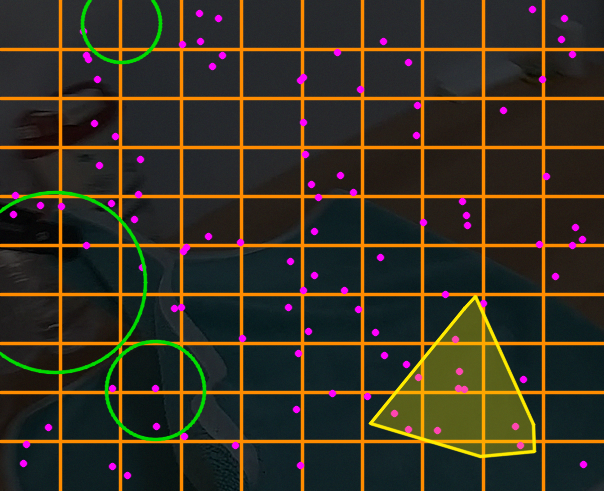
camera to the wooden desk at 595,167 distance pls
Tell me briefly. 44.6 centimeters or so.
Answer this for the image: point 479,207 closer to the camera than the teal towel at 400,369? no
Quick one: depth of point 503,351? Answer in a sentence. It's 31.0 centimeters away.
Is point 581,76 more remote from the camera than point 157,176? yes
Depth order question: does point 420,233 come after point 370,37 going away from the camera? no
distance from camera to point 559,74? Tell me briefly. Maybe 62.7 centimeters.
